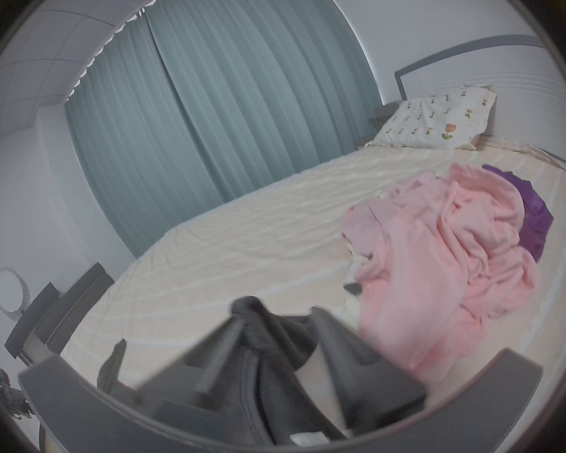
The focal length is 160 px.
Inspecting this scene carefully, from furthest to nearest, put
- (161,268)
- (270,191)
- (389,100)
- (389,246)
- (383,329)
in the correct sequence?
(389,100)
(270,191)
(161,268)
(389,246)
(383,329)

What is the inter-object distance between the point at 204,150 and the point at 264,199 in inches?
35.60

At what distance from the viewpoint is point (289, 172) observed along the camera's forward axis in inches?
52.72

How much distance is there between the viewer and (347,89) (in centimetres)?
105.4

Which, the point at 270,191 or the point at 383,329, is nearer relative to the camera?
the point at 383,329

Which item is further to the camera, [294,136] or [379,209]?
[294,136]

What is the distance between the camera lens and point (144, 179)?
131.2cm

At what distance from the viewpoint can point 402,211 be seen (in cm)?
15.7

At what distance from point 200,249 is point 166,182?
1.279 meters

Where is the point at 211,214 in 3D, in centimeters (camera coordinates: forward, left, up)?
(101.0, 47.0, 8.1)

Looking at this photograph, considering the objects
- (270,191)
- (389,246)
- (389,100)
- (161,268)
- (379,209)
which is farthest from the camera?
(389,100)

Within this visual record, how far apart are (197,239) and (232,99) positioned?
3.715 feet

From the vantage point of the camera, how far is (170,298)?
12.86 inches

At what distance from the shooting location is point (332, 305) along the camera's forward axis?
0.627 ft

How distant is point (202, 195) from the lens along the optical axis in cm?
140.2

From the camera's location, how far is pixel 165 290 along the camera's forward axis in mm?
374

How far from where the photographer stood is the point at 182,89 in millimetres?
972

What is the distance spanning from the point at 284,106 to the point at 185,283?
133.4 centimetres

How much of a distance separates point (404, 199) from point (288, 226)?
11.45 inches

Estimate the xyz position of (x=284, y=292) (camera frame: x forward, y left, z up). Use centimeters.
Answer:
(24.0, -0.3, -10.2)

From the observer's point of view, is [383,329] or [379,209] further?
[379,209]

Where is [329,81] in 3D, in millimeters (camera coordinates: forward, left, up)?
(1015, -388, 1157)

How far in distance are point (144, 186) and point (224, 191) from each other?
92.6 cm
